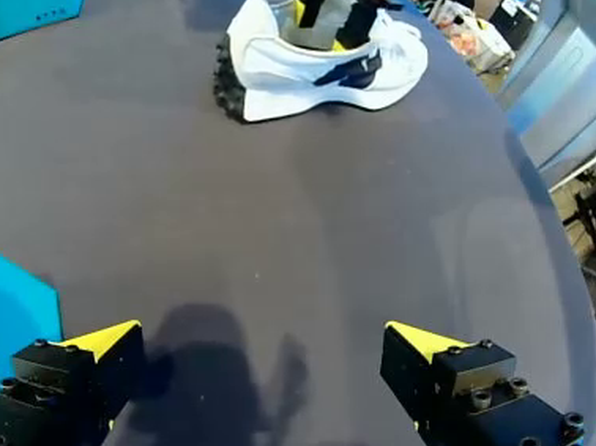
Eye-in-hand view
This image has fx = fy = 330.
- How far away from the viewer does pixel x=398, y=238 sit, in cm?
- Roughly 31.5 centimeters.
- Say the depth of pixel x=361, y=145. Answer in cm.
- Depth: 35.2 centimeters.
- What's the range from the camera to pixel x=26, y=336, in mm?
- The camera is 149 millimeters from pixel x=26, y=336.
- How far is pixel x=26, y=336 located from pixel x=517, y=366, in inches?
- ~17.7 inches
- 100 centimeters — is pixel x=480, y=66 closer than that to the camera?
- No.
